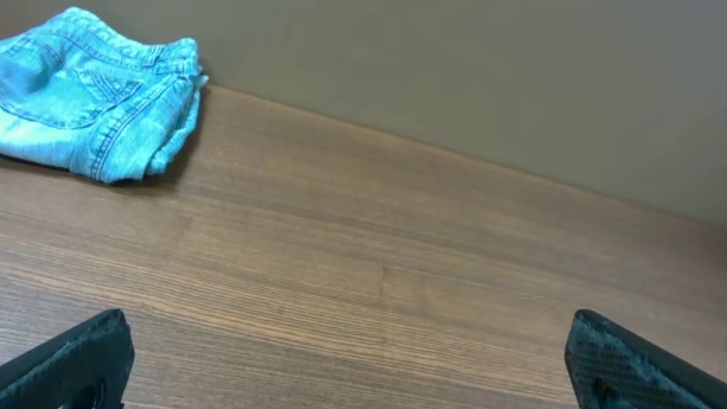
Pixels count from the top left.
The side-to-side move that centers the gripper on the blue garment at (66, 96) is twenty-seven centimetres left.
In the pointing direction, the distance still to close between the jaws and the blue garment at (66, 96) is thirty-four centimetres.
